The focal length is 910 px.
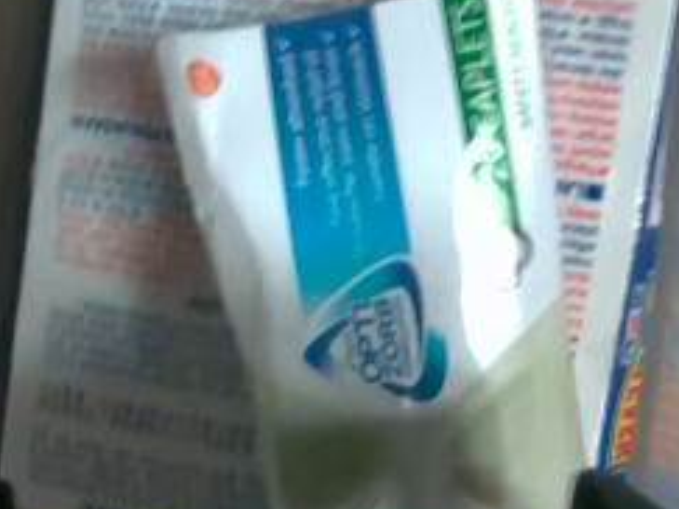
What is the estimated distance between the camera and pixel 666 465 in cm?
16.8

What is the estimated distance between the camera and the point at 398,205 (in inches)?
4.49

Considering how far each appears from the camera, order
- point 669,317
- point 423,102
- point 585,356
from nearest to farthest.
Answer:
point 423,102, point 585,356, point 669,317

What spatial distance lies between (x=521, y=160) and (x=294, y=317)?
1.36 inches

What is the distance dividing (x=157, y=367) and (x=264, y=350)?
43mm

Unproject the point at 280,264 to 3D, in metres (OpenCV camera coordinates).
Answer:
(-0.008, 0.001, 0.116)

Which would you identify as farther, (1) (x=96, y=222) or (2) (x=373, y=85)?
(1) (x=96, y=222)

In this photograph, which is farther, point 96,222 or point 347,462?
point 96,222

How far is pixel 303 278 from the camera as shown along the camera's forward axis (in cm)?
11.6

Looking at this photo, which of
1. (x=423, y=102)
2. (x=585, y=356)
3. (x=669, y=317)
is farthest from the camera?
(x=669, y=317)

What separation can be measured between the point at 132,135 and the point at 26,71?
51mm

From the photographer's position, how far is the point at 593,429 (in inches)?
5.96

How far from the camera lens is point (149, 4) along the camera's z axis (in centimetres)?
15.0

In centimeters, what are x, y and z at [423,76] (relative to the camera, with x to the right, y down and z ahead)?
(1.0, -2.2, 11.4)

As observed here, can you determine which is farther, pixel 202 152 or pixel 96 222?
pixel 96 222

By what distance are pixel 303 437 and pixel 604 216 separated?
60 mm

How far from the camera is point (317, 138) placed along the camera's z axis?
11.5 centimetres

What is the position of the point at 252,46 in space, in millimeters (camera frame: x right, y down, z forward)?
(-11, -27, 116)

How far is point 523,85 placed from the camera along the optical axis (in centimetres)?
11.5

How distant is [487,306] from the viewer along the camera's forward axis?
0.115m

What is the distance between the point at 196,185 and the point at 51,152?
0.049m

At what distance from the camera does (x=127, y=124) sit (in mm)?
152

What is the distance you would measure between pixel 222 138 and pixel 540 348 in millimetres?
49
